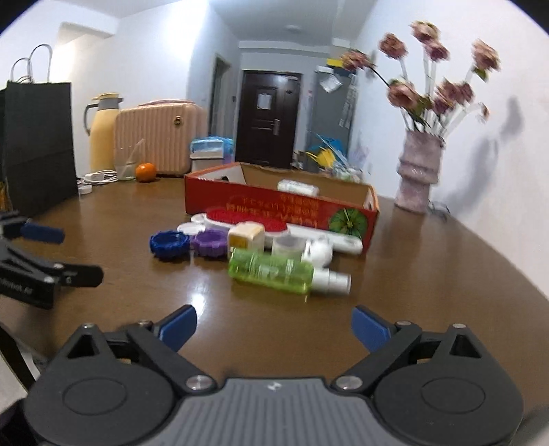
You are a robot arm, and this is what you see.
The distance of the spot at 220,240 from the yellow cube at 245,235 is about 4.6 cm.
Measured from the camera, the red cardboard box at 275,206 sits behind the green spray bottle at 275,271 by 13.1 cm.
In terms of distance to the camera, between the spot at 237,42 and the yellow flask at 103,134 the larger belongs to the spot at 237,42.
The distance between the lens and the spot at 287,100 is 426.5 cm.
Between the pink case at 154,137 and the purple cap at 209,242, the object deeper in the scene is the pink case.
